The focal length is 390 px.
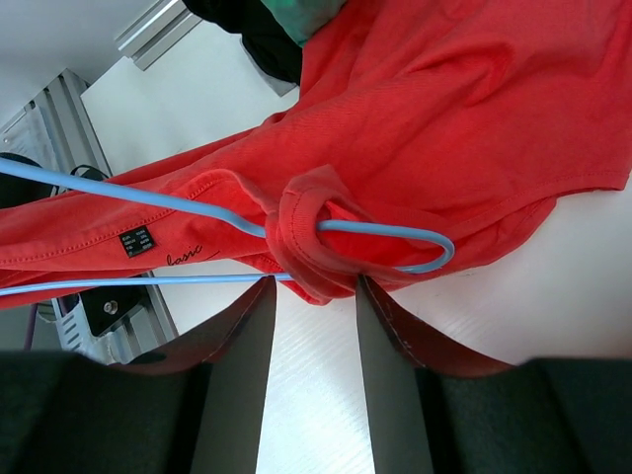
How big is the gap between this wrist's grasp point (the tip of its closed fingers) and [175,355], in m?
0.079

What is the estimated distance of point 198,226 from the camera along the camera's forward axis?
8.87 inches

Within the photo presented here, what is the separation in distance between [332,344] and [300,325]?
0.032 meters

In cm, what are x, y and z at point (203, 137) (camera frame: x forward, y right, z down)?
(42.0, -12.4, -11.4)

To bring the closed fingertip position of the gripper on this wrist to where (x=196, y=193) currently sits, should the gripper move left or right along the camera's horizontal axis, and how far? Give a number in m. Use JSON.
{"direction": "left", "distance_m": 0.067}

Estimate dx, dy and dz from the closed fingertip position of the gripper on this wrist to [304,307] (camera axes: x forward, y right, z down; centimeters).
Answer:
(17.3, -0.9, 3.7)

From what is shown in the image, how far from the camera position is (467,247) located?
0.248 metres

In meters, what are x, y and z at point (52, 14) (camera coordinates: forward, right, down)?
(0.492, -0.340, -0.293)

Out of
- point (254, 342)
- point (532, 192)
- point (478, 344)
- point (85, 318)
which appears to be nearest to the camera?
point (254, 342)

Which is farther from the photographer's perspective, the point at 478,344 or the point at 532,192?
the point at 478,344

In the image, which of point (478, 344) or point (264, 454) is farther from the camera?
point (264, 454)

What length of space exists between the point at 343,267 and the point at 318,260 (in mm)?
11

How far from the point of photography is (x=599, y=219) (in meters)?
0.266

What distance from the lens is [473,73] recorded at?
0.227m

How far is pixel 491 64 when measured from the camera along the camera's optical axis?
23.0cm

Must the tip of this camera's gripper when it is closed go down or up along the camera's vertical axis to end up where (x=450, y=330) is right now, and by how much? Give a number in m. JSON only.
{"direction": "down", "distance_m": 0.046}

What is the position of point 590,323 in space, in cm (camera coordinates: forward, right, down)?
(25.1, 18.0, 5.4)

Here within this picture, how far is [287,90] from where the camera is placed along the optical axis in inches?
15.51

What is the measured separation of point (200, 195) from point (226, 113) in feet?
0.763

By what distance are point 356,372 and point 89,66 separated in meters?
0.580

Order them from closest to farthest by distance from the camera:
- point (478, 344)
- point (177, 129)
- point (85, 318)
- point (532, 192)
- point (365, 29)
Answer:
1. point (532, 192)
2. point (478, 344)
3. point (365, 29)
4. point (85, 318)
5. point (177, 129)

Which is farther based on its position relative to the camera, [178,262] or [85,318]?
[85,318]

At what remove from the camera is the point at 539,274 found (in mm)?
269

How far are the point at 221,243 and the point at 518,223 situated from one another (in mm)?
193

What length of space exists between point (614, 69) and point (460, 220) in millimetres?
140

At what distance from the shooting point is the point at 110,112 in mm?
494

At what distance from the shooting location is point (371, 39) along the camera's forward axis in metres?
0.274
